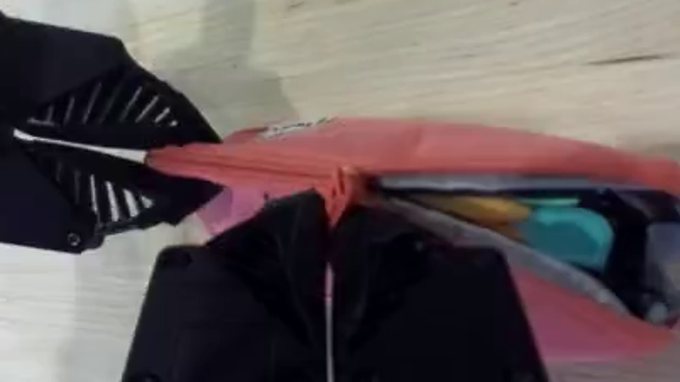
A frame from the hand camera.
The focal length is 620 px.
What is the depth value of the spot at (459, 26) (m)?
~0.303 metres.

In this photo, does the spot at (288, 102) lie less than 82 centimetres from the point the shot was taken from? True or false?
True.

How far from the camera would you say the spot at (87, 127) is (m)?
~0.244 metres.

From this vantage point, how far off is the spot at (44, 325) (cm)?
~41.2 centimetres.

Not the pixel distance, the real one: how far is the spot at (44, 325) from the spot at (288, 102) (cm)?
~22.9 centimetres.

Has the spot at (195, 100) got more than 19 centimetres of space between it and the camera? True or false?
True.

